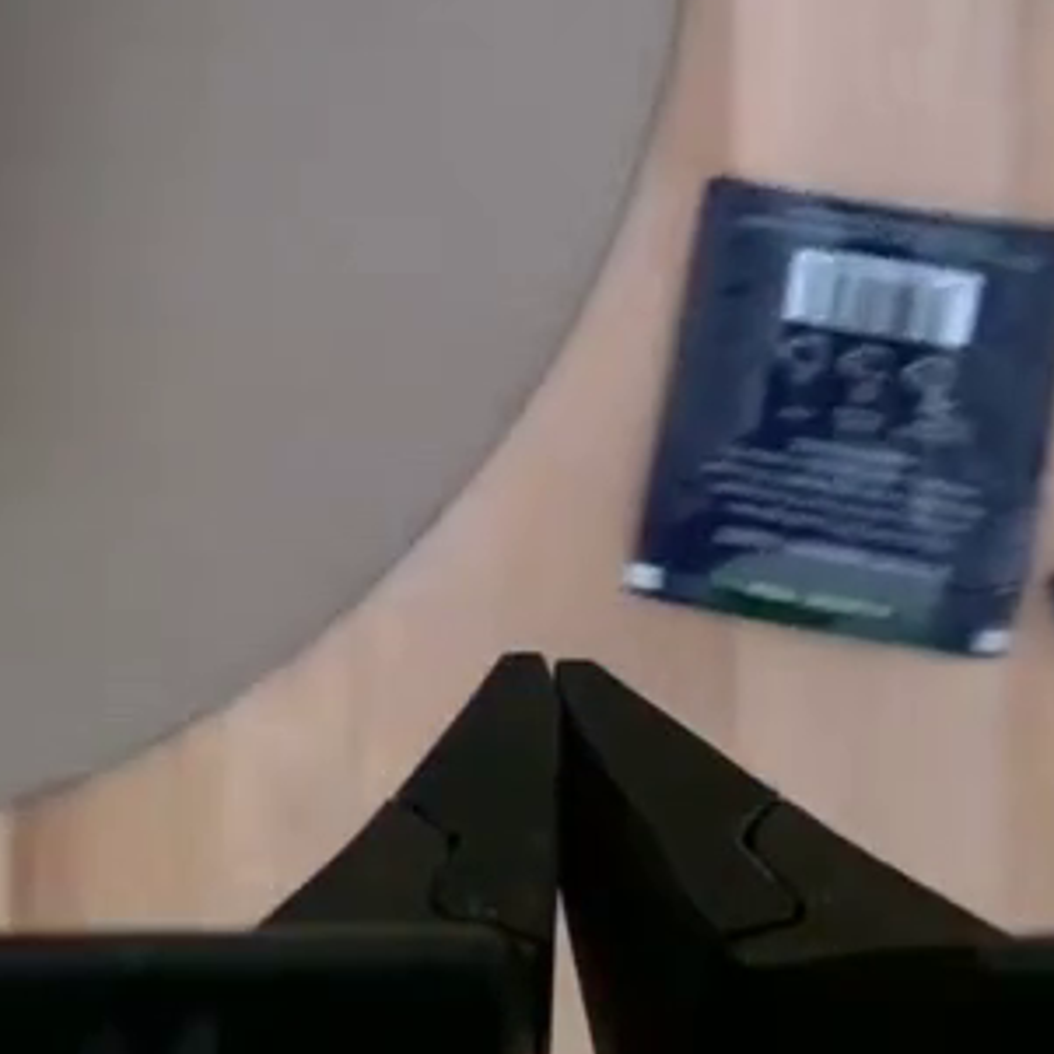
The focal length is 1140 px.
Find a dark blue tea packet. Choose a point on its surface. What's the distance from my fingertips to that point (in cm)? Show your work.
Where the fingertips would meet: at (555, 719), depth ≈ 11.0 cm
Dark blue tea packet: at (842, 505), depth ≈ 19.6 cm
Ahead = object depth − fingertip depth = 19.6 − 11.0 = 8.6 cm
Right of the fingertips ≈ 5.8 cm
Down from the fingertips ≈ -2.2 cm
Straight-line distance = √(ahead² + right² + down²) = √(8.6² + 5.8² + (-2.2)²) = 10.6 cm
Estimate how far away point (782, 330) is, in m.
0.197
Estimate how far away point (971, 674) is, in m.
0.198
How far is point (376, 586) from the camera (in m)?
0.212
